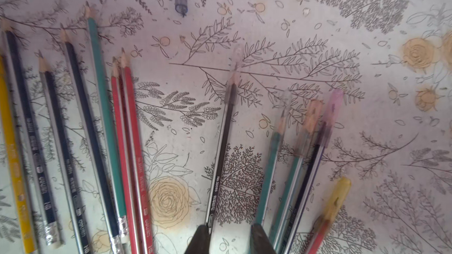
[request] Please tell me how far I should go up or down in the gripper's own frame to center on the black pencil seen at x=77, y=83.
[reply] 6.2cm up
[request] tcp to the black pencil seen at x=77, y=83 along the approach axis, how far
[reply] 8.0cm
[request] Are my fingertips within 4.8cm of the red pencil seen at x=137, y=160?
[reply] nope
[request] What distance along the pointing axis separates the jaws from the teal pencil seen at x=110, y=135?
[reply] 6.1cm
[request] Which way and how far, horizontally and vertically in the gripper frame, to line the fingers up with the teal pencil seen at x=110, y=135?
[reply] 9.5cm left / 2.7cm up
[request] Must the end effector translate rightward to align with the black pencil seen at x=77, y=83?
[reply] nope
